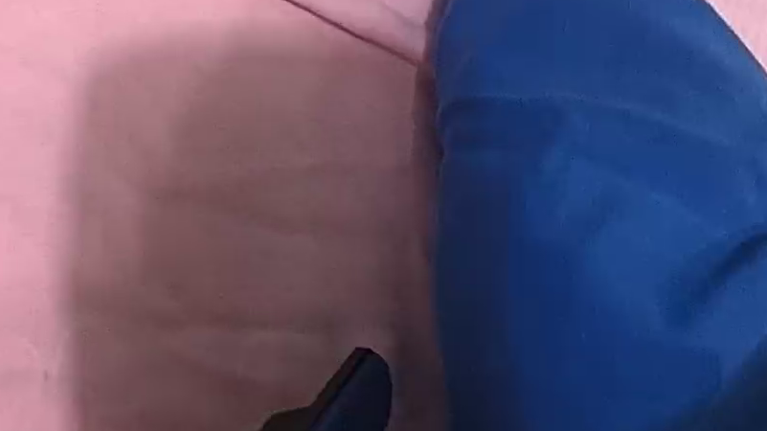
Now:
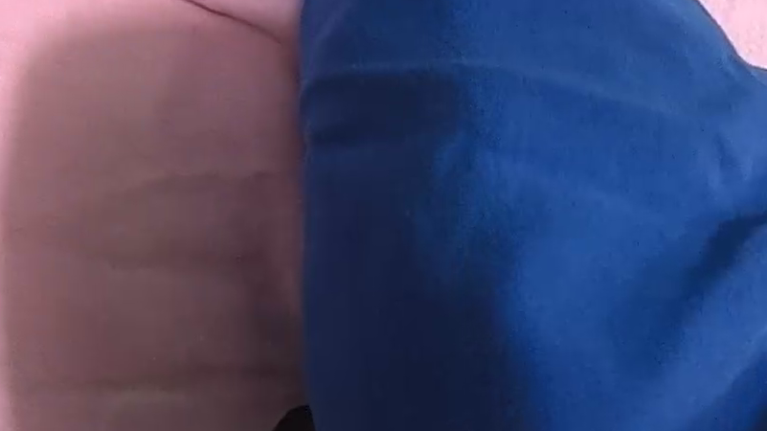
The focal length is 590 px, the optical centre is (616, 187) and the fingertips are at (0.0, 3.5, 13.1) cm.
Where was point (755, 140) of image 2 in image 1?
out of view
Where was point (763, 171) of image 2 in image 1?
out of view
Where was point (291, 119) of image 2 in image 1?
[423, 125]
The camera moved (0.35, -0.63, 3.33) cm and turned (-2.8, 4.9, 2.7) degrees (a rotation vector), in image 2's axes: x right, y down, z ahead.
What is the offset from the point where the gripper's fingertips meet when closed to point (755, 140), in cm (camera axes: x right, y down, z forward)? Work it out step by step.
Match in image 1: out of view, so can't triangulate
Depth ≈ 11.2 cm
Right of the camera = (x − centre x) × depth / focal length = (755 − 616) × 11.2 / 590 = 2.6 cm
Down from the camera = (y − centre y) × depth / focal length = (140 − 187) × 11.2 / 590 = -0.9 cm
Offset = (right, down, depth) − fingertips = (2.6, -0.9, 11.2) − (0.0, 3.5, 13.1) = (2.6, -4.4, -1.9) cm
Between the fingers? no
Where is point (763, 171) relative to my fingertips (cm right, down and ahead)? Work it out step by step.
Match in image 1: out of view, so can't triangulate
Depth ≈ 11.3 cm
Right of the camera = (x − centre x) × depth / focal length = (763 − 616) × 11.3 / 590 = 2.8 cm
Down from the camera = (y − centre y) × depth / focal length = (171 − 187) × 11.3 / 590 = -0.3 cm
Offset = (right, down, depth) − fingertips = (2.8, -0.3, 11.3) − (0.0, 3.5, 13.1) = (2.8, -3.8, -1.8) cm
Between the fingers? no
